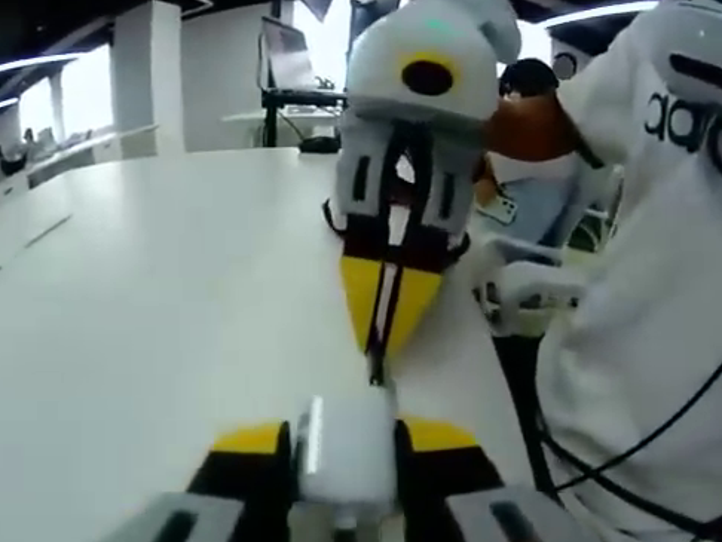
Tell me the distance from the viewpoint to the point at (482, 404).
approximately 0.147 m
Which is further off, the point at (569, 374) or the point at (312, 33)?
the point at (312, 33)
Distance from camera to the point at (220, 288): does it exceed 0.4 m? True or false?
false
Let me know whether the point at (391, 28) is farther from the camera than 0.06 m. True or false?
true
